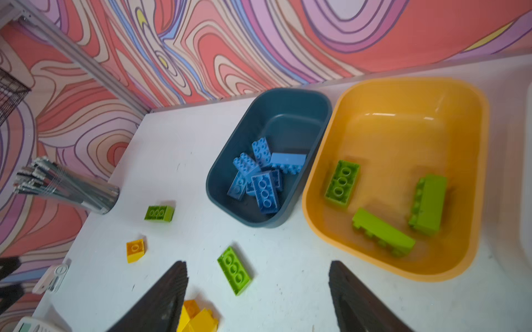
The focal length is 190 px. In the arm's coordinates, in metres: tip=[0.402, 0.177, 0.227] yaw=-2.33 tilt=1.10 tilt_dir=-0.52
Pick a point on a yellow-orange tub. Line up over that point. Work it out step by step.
Yellow-orange tub: pixel (403, 82)
Going straight down, the gripper lands at: (316, 286)
Offset right in the picture ≈ 0.176 m
Offset up in the picture ≈ 0.233 m
Picture right, in the arm's axes = (cos(yaw), sin(yaw)) = (cos(-2.33), sin(-2.33)) = (-0.688, -0.725)
Picture up, in the arm's axes = (-sin(yaw), cos(yaw)) = (0.725, -0.688)
Move = offset right × picture right + offset up × picture up = 0.176 × (-0.688, -0.725) + 0.233 × (0.725, -0.688) = (0.048, -0.288) m
New position = tip + move = (0.402, 0.177) + (0.048, -0.288) = (0.450, -0.111) m
Distance to move = √(0.048² + (-0.288)²) = 0.292 m
Lined up before moving (within 0.02 m)? 0.292 ≥ 0.02, so no
